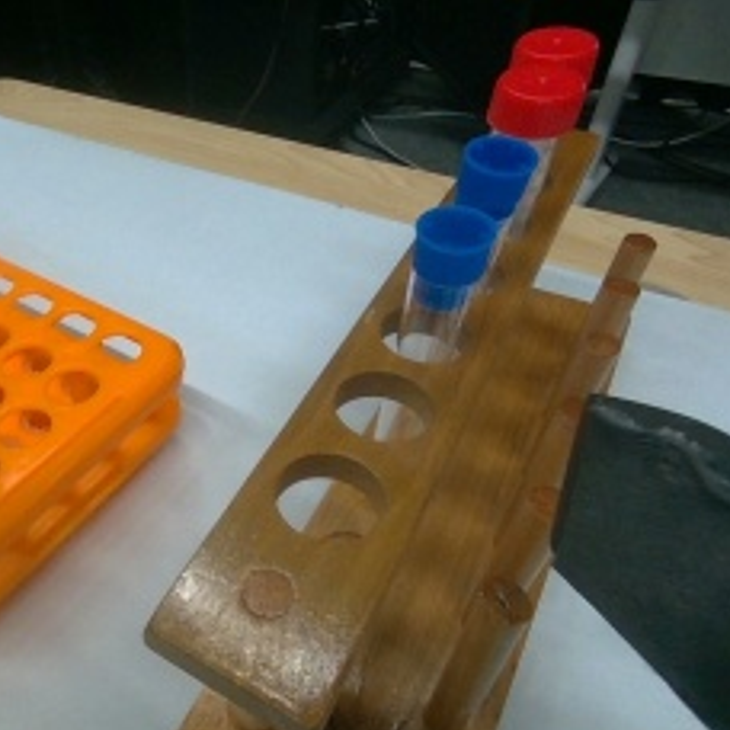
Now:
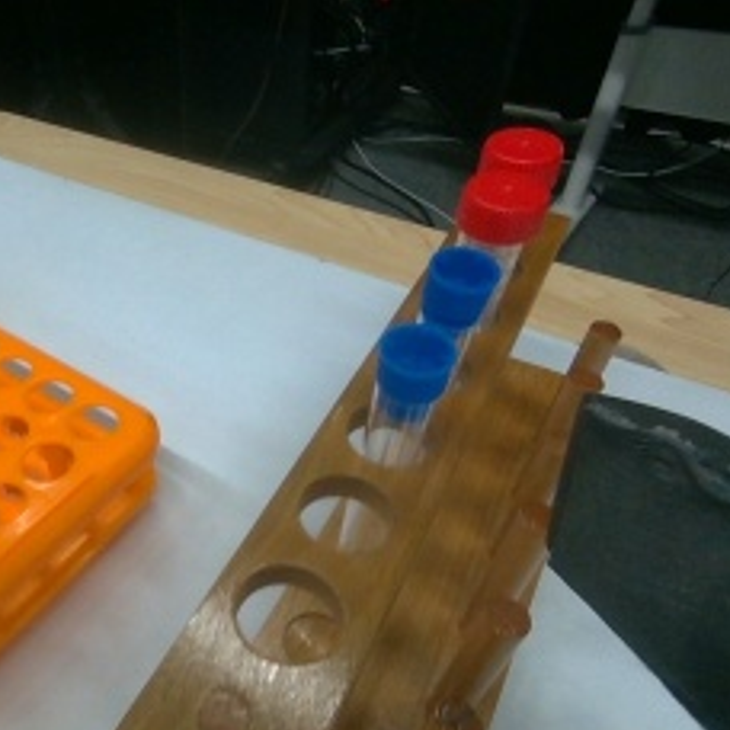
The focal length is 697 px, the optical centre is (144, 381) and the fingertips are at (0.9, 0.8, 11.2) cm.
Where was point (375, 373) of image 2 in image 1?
[409, 266]
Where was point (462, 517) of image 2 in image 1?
[493, 439]
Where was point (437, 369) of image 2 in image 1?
[476, 247]
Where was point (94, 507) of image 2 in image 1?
[118, 435]
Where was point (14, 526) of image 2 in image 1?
[39, 449]
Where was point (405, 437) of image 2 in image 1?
[439, 336]
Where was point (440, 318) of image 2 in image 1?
[476, 206]
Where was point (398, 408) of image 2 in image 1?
[436, 292]
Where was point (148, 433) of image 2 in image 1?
[174, 360]
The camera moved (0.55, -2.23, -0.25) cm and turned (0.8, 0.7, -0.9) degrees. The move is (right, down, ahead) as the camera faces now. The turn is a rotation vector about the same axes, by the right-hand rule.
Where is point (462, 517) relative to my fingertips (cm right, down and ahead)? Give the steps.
In image 1: (493, 439)
Lens distortion: small
With the camera's turn undone = (493, 439) rotated by (-0.8, -0.7, 0.9) degrees = (482, 454)
Disparity in y = 454 − 517 = -63 px
Pixels from centre = 454 − 381 = 73 px
Depth = (focal length × move down − pixels from centre × move ahead) / disparity = (697 × (-2.23) − 73 × (-0.25)) / (-63) = (-1554.31 − (-18.25)) / (-63) = -1536.06 / (-63) = 24.4 cm
Right of the camera = (x − centre x) × depth / focal length = (462 − 144) × 24.4 / 697 = 11.1 cm
Down from the camera = (y − centre y) × depth / focal length = (517 − 381) × 24.4 / 697 = 4.8 cm
Offset = (right, down, depth) − fingertips = (11.1, 4.8, 24.4) − (0.9, 0.8, 11.2) = (10.2, 4.0, 13.2) cm
Would the fingertips close on that exact spot? no
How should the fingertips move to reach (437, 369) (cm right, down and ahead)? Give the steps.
In image 1: (476, 247)
Lens distortion: small
With the camera's turn undone = (476, 247) rotated by (-0.8, -0.7, 0.9) degrees = (467, 263)
Disparity in y = 263 − 369 = -106 px
Pixels from centre = 263 − 381 = -118 px
Depth = (focal length × move down − pixels from centre × move ahead) / disparity = (697 × (-2.23) − (-118) × (-0.25)) / (-106) = (-1554.31 − 29.5) / (-106) = -1583.81 / (-106) = 14.9 cm
Right of the camera = (x − centre x) × depth / focal length = (437 − 144) × 14.9 / 697 = 6.3 cm
Down from the camera = (y − centre y) × depth / focal length = (369 − 381) × 14.9 / 697 = -0.3 cm
Offset = (right, down, depth) − fingertips = (6.3, -0.3, 14.9) − (0.9, 0.8, 11.2) = (5.4, -1.1, 3.7) cm
Would the fingertips close on that exact spot? no
